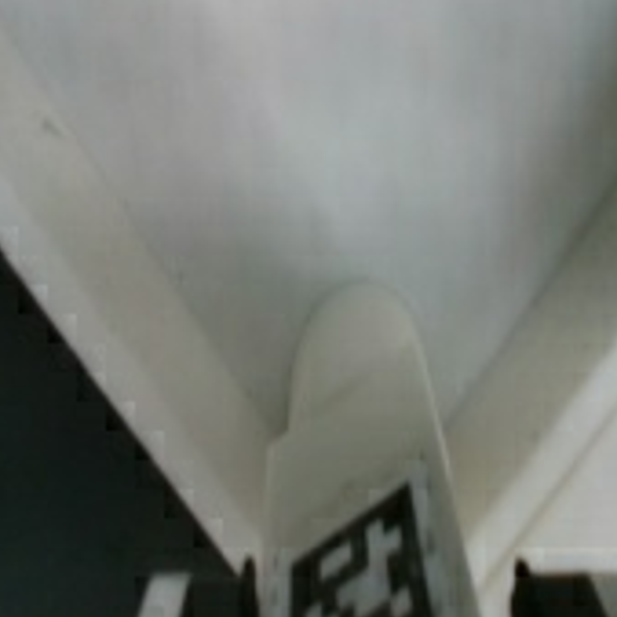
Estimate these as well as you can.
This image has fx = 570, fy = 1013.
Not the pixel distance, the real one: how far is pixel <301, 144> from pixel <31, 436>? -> about 3.0 inches
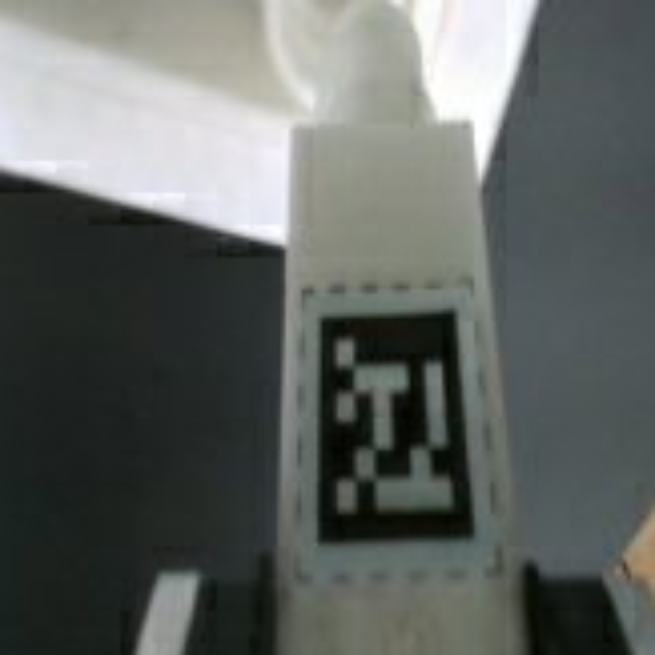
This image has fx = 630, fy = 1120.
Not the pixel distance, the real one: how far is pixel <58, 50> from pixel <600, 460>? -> about 9.3 inches
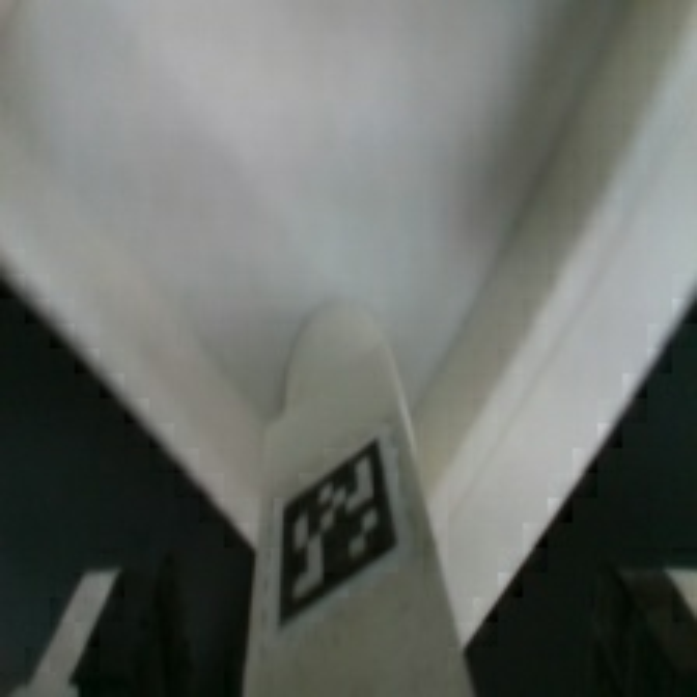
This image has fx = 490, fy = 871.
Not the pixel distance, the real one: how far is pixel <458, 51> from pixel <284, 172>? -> about 1.9 inches
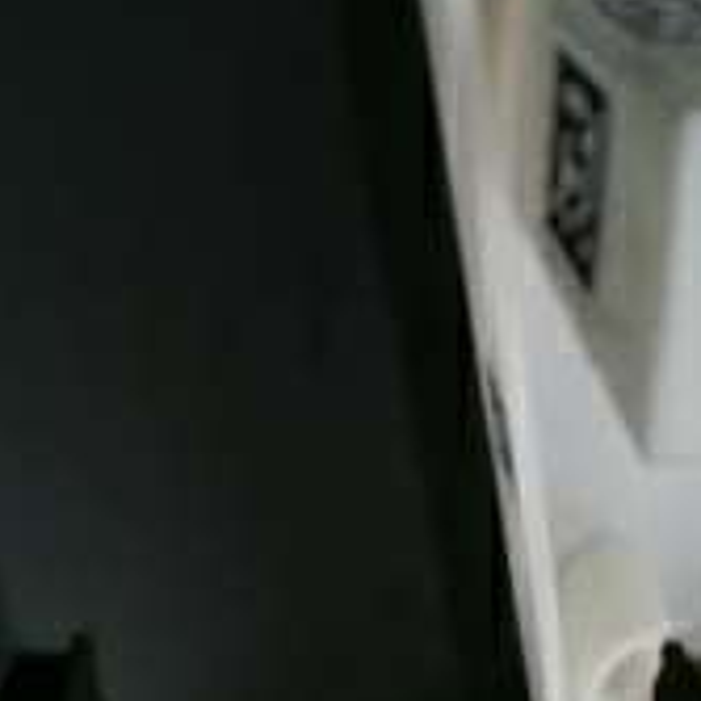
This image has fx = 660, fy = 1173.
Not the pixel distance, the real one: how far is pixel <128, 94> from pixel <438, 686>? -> about 5.9 inches
